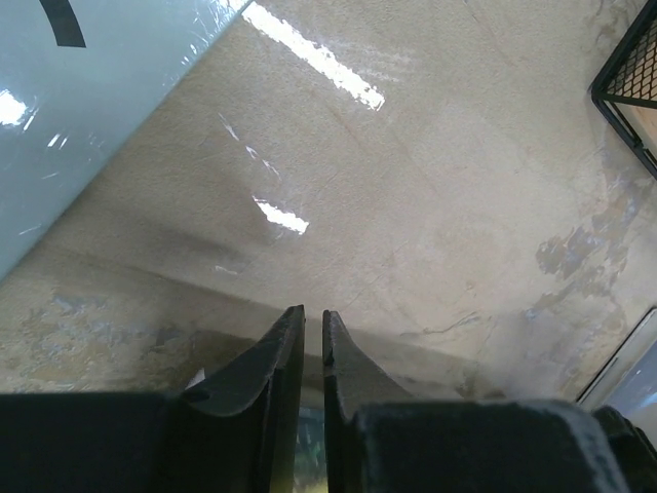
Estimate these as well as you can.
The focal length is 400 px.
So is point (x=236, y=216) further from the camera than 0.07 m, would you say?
Yes.
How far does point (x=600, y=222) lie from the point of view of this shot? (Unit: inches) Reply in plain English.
Point (x=600, y=222) sits 10.9 in from the camera.
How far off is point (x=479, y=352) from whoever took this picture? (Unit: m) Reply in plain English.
Seen from the camera, point (x=479, y=352) lies at a depth of 0.288 m.
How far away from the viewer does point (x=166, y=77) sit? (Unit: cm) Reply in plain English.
Relative to the camera, point (x=166, y=77) sits at a depth of 10.9 cm.
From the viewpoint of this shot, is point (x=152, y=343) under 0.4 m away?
Yes.
